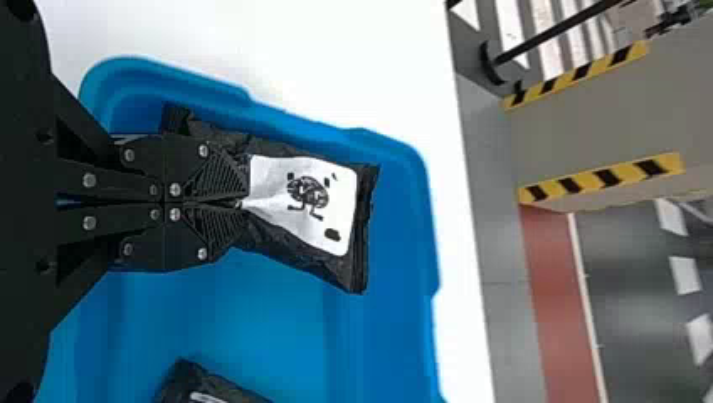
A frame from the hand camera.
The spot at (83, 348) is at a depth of 18 centimetres.
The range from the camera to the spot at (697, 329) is 485 centimetres.
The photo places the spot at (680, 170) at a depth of 167 centimetres.
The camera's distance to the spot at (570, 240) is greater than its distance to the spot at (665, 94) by 95 centimetres.
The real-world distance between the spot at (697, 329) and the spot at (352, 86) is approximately 660 centimetres.
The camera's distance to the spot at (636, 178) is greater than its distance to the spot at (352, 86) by 141 centimetres.
